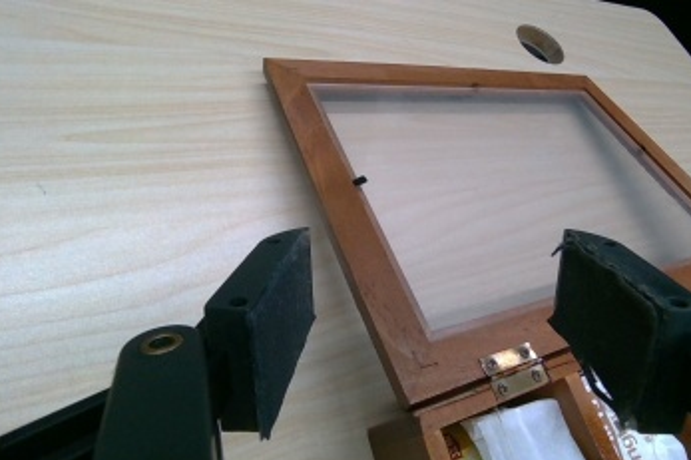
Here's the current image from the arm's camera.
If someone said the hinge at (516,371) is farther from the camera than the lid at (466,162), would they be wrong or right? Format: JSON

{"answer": "wrong"}

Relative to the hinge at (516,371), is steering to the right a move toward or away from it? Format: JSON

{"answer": "toward"}

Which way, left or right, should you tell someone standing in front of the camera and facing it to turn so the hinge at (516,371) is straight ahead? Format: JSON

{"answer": "left"}

